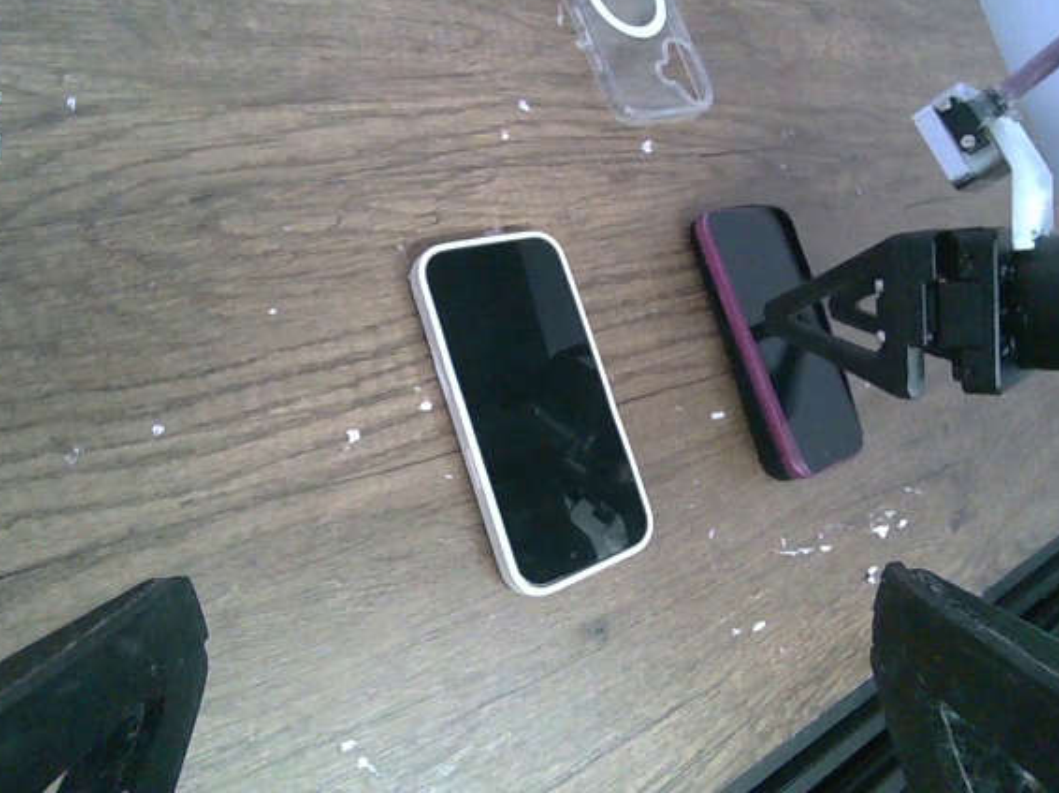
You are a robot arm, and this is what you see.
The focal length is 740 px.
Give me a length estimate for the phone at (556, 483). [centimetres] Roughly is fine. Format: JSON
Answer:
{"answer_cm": 15}
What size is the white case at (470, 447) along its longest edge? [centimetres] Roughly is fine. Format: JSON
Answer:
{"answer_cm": 15}
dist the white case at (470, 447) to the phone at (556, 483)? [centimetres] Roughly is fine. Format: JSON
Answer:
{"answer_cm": 4}
